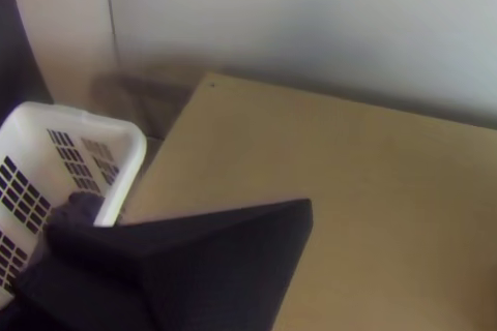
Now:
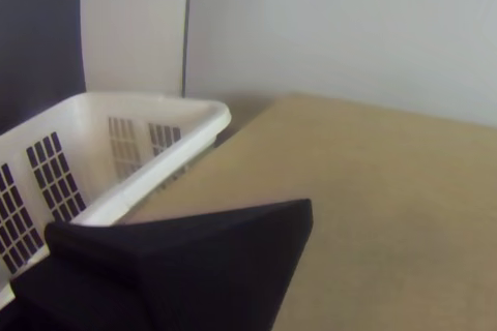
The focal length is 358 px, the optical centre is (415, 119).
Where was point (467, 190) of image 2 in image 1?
[364, 237]
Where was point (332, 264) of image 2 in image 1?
hidden
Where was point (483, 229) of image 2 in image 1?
[370, 288]
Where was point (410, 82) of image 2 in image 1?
[335, 51]
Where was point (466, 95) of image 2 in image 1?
[394, 66]
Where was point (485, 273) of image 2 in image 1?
out of view
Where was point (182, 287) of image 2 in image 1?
on the gripper
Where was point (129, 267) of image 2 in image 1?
on the gripper
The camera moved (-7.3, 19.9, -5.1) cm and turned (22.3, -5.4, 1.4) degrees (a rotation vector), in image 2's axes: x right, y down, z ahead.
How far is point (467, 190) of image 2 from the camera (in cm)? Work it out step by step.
In image 1: (364, 237)
Lens distortion: too large to triangulate
Estimated depth ≈ 36.3 cm
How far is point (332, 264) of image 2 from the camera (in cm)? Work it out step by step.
In image 1: hidden, so can't triangulate
Estimated depth ≈ 24.0 cm
